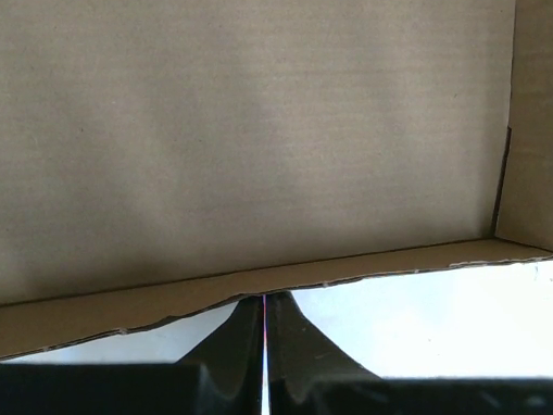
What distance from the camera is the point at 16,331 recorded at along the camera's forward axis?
0.117 m

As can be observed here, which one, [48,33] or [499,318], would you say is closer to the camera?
[48,33]

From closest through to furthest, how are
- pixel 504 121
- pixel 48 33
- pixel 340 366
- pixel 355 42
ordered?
pixel 340 366 → pixel 48 33 → pixel 355 42 → pixel 504 121

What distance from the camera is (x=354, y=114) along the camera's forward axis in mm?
150

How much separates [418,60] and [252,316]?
0.098 metres

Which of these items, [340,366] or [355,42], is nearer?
[340,366]

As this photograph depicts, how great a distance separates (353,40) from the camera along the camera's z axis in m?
0.145

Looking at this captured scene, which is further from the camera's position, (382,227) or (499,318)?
(499,318)

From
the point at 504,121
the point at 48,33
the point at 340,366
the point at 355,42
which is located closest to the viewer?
the point at 340,366

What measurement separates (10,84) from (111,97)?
0.025m

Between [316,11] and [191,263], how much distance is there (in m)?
0.084

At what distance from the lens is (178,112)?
13.4 cm

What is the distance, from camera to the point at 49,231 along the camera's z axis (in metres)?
0.130

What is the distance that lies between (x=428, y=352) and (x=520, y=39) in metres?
0.115

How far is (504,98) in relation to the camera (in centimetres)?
16.4

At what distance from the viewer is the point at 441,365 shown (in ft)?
0.592

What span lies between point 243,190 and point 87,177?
0.045 metres

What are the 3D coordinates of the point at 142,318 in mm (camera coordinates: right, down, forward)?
(-35, 29, 120)

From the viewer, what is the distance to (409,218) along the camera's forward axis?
162 millimetres

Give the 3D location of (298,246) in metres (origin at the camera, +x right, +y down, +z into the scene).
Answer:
(0.007, 0.013, 0.153)

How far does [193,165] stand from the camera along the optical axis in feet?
0.454

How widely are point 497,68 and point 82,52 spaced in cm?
13.1

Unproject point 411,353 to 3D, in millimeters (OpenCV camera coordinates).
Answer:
(51, 55, 175)
